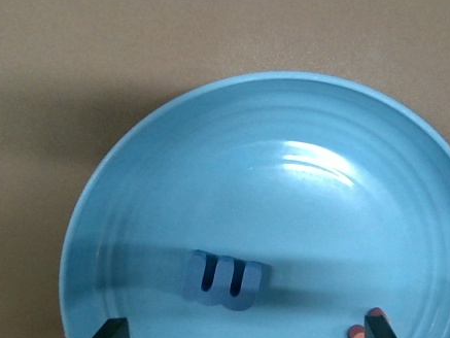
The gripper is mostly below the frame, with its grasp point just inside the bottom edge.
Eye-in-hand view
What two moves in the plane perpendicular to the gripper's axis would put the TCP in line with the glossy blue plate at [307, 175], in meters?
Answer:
0.027 meters to the right, then 0.056 meters up
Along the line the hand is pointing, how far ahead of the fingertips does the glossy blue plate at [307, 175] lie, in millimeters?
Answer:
39 millimeters
